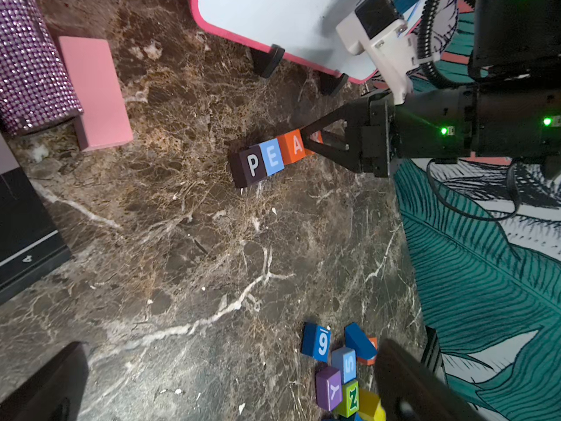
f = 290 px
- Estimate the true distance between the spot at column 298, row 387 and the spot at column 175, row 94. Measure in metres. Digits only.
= 0.288
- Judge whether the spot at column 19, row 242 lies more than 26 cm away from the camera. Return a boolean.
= false
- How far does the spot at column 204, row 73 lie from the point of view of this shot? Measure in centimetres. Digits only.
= 24.0
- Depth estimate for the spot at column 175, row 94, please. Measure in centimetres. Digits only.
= 21.5
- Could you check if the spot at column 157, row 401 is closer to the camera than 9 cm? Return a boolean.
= false
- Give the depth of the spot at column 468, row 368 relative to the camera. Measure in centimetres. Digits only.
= 69.5
